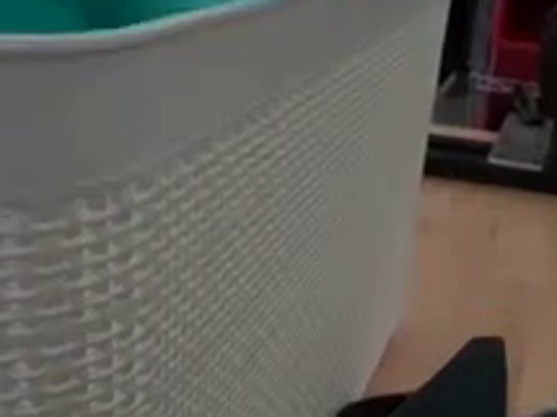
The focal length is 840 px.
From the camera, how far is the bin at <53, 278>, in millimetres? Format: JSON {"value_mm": 133}
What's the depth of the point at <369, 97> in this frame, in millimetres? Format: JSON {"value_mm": 285}
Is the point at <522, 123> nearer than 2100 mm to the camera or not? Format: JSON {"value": true}
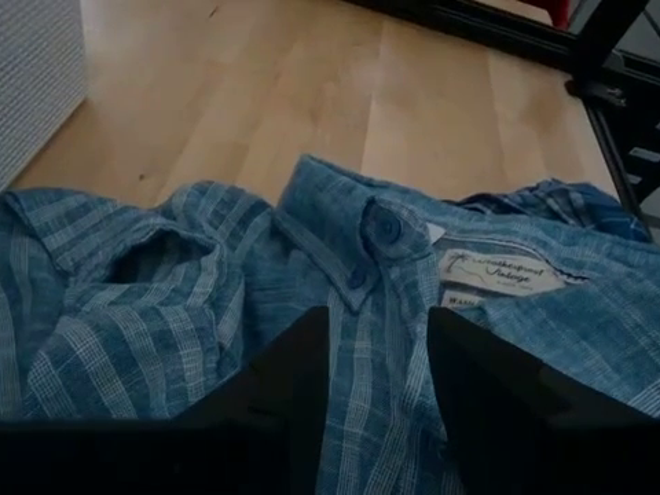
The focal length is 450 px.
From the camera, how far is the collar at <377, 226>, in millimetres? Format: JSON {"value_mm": 171}
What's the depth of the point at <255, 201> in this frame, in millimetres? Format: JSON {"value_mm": 255}
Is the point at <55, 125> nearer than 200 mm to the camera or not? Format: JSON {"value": false}
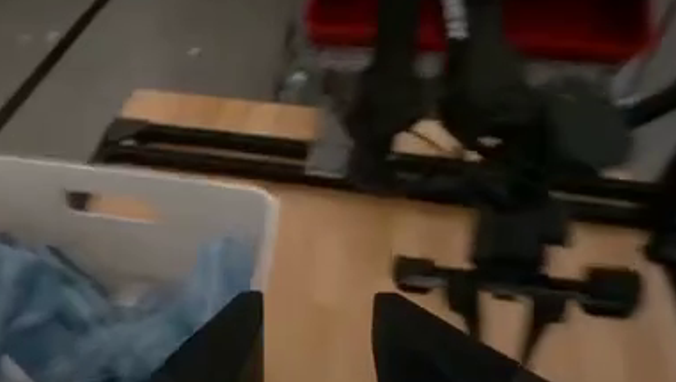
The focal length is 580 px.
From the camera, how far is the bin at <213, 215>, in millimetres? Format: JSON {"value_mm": 436}
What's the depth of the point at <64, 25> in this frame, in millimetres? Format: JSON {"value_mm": 2381}
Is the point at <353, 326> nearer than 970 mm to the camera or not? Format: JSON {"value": true}
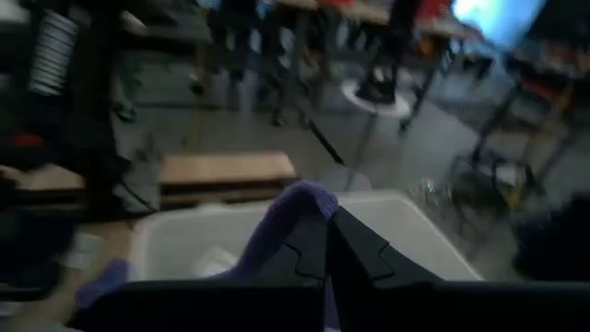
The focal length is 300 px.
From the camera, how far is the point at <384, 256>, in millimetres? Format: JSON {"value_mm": 68}
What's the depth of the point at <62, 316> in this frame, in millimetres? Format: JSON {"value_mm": 380}
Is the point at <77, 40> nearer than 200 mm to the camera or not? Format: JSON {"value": false}
